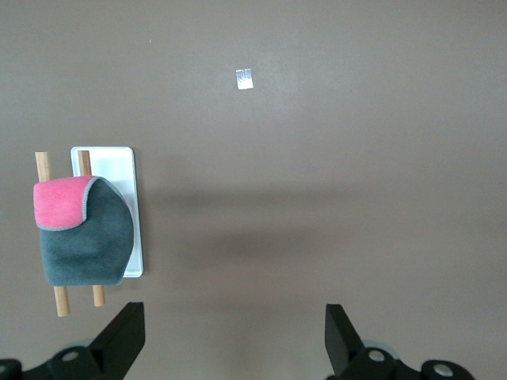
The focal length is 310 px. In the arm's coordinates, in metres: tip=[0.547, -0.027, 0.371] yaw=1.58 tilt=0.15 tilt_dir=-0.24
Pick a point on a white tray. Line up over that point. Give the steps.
White tray: pixel (113, 164)
Where the gripper would land: (257, 179)
Offset right in the picture ≈ -0.244 m
Offset up in the picture ≈ 0.031 m
Picture right, in the arm's axes = (cos(yaw), sin(yaw)) = (cos(1.58), sin(1.58)) = (-0.009, 1.000)
Picture up, in the arm's axes = (-sin(yaw), cos(yaw)) = (-1.000, -0.009)
Move = offset right · picture right + offset up · picture up = -0.244 · (-0.009, 1.000) + 0.031 · (-1.000, -0.009) = (-0.029, -0.244) m
Target = tip + move = (0.547, -0.027) + (-0.029, -0.244) = (0.518, -0.271) m
Length of the move = √((-0.029)² + (-0.244)²) = 0.246 m
Lined up before the move (within 0.02 m)? 0.246 ≥ 0.02, so no
